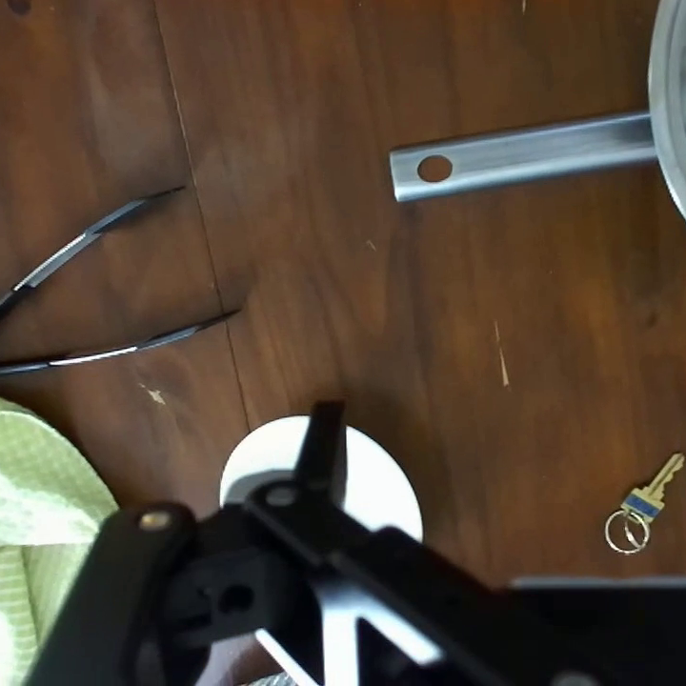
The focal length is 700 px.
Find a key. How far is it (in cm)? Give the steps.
Pixel: (644, 501)
Endpoints: (634, 515), (685, 457)
Span in the image = sqrt((685 - 634)^2 + (515 - 457)^2) = 77 px
Real span: about 4.6 cm
Depth = focal length * real span / span in the image = 700 * 4.6 / 77 = 41.8 cm
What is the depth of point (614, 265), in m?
0.39
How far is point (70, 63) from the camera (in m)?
0.45
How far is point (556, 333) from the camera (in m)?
0.41
